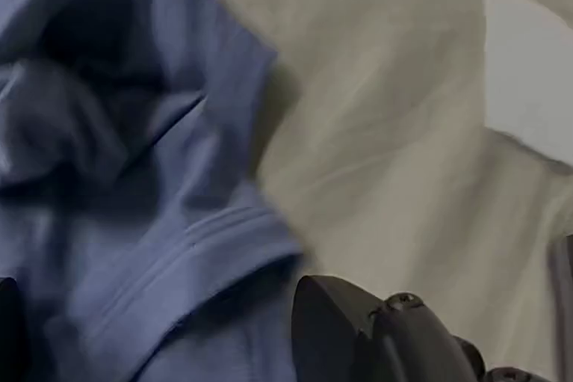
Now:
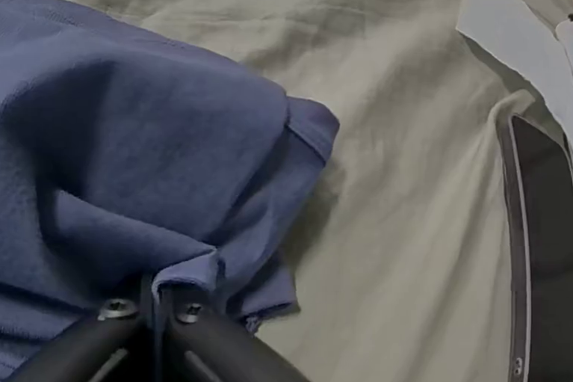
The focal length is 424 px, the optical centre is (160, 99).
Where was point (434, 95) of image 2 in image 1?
[464, 265]
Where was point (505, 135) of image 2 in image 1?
[556, 269]
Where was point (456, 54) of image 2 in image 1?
[489, 173]
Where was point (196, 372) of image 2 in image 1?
on the gripper
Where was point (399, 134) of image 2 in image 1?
hidden
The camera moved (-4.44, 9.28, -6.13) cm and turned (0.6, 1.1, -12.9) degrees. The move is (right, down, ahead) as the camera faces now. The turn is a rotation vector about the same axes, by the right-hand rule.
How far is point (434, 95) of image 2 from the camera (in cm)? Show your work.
Match in image 1: (464, 265)
Lens distortion: too large to triangulate
Depth by eye ≈ 19.2 cm
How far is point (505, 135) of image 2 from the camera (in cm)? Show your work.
Match in image 1: (556, 269)
Lens distortion: too large to triangulate
Depth by eye ≈ 18.7 cm
